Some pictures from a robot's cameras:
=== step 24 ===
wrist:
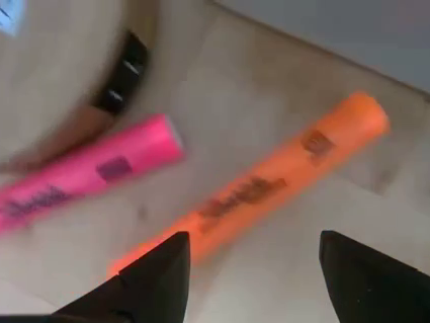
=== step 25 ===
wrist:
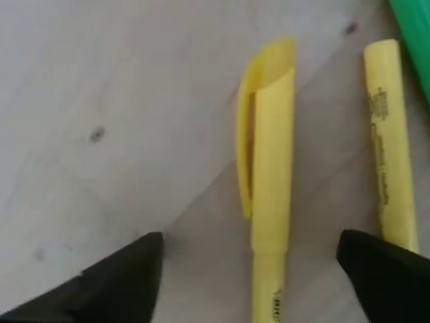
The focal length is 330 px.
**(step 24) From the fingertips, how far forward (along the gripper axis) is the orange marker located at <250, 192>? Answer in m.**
Approx. 0.018 m.

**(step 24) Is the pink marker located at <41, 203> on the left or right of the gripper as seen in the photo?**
That's left.

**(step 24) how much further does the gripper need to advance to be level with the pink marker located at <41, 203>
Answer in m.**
0.023 m or so.

